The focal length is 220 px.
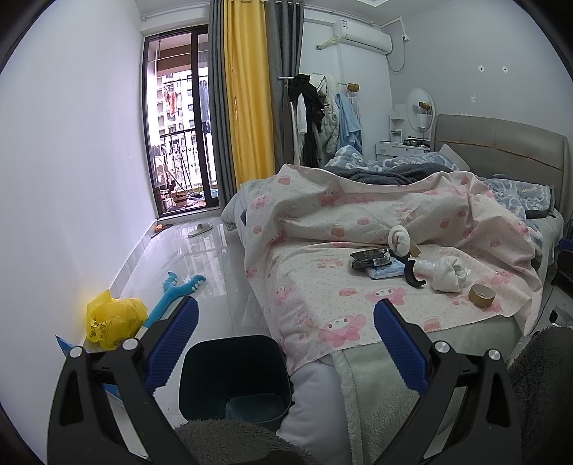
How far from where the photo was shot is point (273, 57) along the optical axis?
1.66 metres

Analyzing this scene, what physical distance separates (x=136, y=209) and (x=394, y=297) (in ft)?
6.54

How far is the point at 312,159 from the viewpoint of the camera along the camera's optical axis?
203.4 cm

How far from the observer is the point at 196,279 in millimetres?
1134

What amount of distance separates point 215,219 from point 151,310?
4.361 ft

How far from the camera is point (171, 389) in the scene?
1.820 feet

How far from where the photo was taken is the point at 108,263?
1.00 meters

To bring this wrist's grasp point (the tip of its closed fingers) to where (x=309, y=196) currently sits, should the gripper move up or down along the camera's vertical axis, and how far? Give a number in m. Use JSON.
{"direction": "up", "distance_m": 0.131}

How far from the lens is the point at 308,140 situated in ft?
6.25

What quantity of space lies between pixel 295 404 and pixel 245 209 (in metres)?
0.49

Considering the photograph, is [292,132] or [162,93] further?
[162,93]

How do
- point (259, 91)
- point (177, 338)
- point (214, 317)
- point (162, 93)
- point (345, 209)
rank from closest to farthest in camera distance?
1. point (177, 338)
2. point (345, 209)
3. point (214, 317)
4. point (259, 91)
5. point (162, 93)

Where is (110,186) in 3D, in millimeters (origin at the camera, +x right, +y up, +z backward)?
(-1189, 348, -1129)

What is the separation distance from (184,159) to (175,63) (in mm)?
1435

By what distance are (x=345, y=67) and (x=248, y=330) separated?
9.302 ft

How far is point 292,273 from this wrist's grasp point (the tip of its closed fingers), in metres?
0.31

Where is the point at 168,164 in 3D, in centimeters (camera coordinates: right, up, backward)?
(-164.3, 102.8, -270.4)

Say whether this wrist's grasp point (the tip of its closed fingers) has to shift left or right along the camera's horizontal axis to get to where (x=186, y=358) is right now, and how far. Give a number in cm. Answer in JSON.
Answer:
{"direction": "left", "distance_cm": 21.9}

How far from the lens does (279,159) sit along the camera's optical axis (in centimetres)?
211.4

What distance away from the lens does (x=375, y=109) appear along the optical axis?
228.6 centimetres

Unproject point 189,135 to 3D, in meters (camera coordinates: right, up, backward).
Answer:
(-1.324, 1.423, -2.636)

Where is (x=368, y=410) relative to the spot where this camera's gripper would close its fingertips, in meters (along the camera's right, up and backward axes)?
(0.096, -0.165, -0.050)

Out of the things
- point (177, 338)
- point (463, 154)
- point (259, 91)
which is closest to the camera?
point (177, 338)

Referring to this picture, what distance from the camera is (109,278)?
3.196 feet

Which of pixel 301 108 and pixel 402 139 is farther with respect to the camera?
pixel 402 139

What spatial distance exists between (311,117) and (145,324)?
2.00m

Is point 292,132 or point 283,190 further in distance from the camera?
point 292,132
